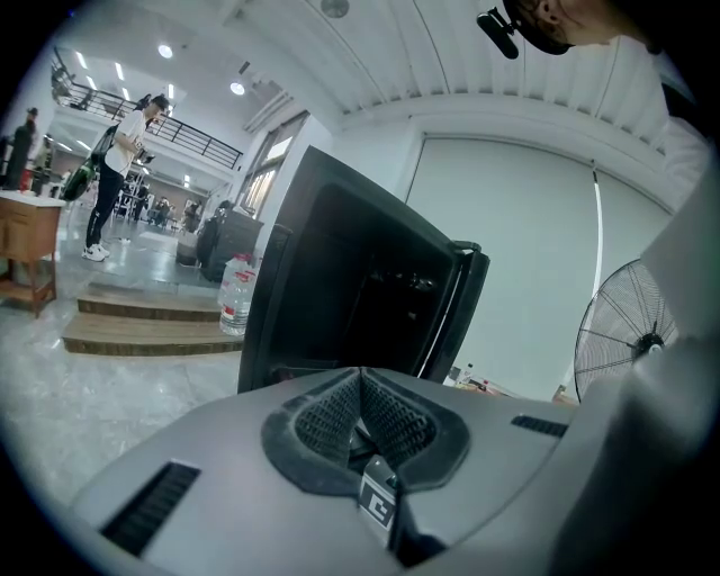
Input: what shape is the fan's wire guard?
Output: the wire guard is round.
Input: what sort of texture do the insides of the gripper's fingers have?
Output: they're covered in a mesh-like pattern of little holes.
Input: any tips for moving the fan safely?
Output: switch it off, keep fingers off the blades
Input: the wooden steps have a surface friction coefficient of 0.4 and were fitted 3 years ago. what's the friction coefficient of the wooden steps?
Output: the wooden steps have a friction coefficient of 0.4.
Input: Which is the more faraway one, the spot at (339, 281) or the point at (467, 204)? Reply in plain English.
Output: Of the spot at (339, 281) and the point at (467, 204), the camera is farther from the point at (467, 204).
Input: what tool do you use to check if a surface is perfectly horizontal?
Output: a spirit level
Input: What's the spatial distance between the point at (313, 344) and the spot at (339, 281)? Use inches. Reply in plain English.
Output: The distance of the point at (313, 344) from the spot at (339, 281) is about 9.6 inches.
